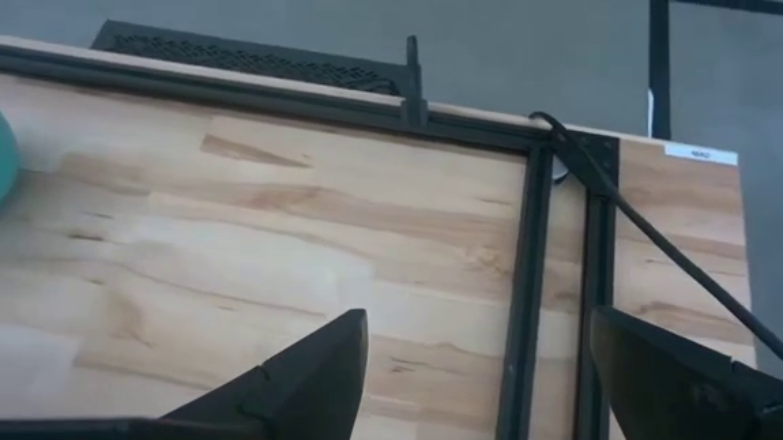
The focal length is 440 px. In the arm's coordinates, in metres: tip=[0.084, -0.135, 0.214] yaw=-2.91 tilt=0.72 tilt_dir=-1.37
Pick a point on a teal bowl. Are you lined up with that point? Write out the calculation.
Teal bowl: pixel (10, 158)
Going straight down, the gripper lands at: (441, 382)
Error right in the image ~ -0.351 m
Error up in the image ~ 0.167 m
Image right, in the arm's axes = (cos(yaw), sin(yaw)) = (cos(-2.91), sin(-2.91)) = (-0.973, -0.230)
Image up, in the arm's axes = (-sin(yaw), cos(yaw)) = (0.230, -0.973)
Move = error right * image right + error up * image up = -0.351 * (-0.973, -0.230) + 0.167 * (0.230, -0.973) = (0.380, -0.082) m
Goal = tip + move = (0.084, -0.135) + (0.380, -0.082) = (0.464, -0.217) m
Length of the move = sqrt(0.380**2 + (-0.082)**2) = 0.389 m
Lined up (within 0.02 m)? 0.389 >= 0.02, so no
